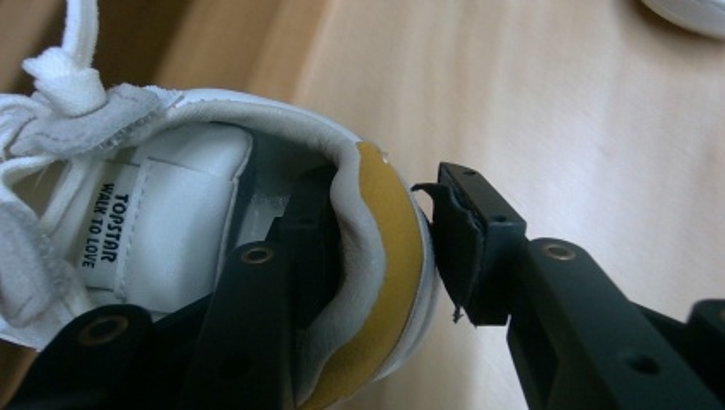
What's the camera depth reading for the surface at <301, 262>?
7.8 centimeters
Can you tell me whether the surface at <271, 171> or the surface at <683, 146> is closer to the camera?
The surface at <271, 171>
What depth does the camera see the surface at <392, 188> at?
8.7 centimeters
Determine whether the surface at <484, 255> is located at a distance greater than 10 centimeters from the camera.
No
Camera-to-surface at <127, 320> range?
6.0 centimeters
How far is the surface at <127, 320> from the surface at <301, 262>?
3.2 centimeters
